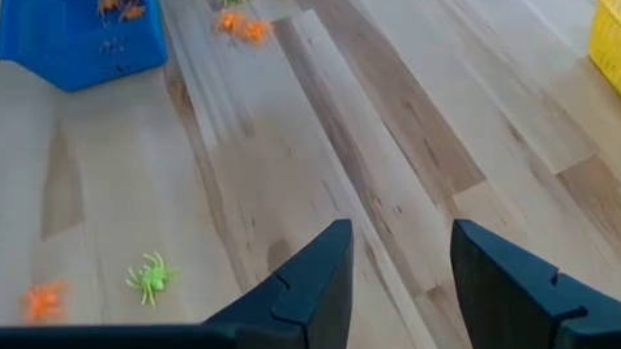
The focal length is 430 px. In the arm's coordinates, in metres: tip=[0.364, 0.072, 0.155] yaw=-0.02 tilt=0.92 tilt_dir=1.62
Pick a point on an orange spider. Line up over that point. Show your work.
Orange spider: pixel (42, 298)
Where the gripper would land: (411, 342)
Error right in the picture ≈ -0.236 m
Error up in the picture ≈ 0.026 m
Picture right, in the arm's axes = (cos(yaw), sin(yaw)) = (cos(-0.02), sin(-0.02)) = (1.000, -0.020)
Picture up, in the arm's axes = (-sin(yaw), cos(yaw)) = (0.020, 1.000)
Move = error right · picture right + error up · picture up = -0.236 · (1.000, -0.020) + 0.026 · (0.020, 1.000) = (-0.235, 0.031) m
Target = tip + move = (0.364, 0.072) + (-0.235, 0.031) = (0.129, 0.103) m
Distance to move = √((-0.235)² + 0.031²) = 0.237 m
Already lined up (within 0.02 m)? 0.237 ≥ 0.02, so no
